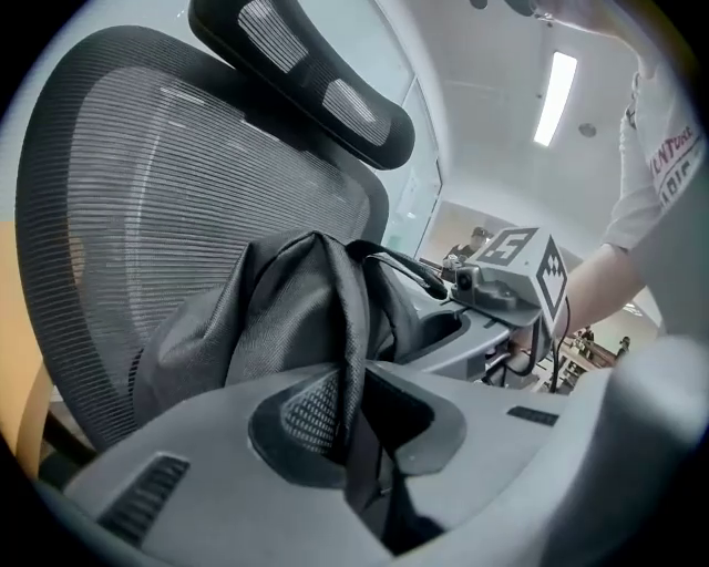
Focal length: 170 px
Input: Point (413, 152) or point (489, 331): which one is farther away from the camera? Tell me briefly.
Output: Point (413, 152).
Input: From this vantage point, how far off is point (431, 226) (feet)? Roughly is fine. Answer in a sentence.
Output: It's about 9 feet away.
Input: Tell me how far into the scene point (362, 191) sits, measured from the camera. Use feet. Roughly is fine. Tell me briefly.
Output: Roughly 1 foot from the viewpoint.
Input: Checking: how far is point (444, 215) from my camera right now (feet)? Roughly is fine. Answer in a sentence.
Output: It's roughly 9 feet from the lens.
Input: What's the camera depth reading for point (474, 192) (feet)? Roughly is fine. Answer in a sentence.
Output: The camera is 8 feet from point (474, 192).
